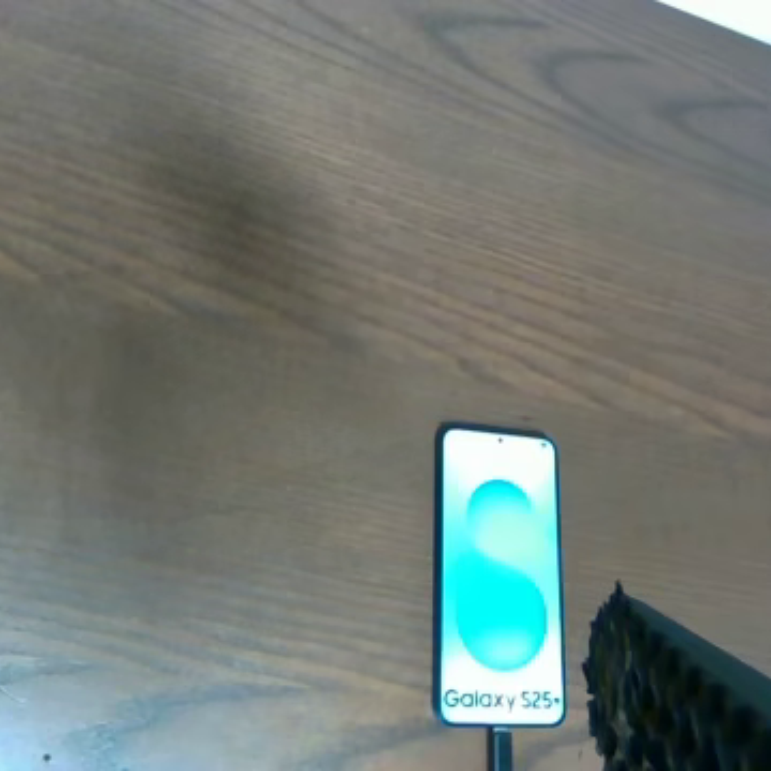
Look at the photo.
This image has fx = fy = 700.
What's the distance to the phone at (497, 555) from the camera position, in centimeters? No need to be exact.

38

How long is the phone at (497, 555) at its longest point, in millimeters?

158

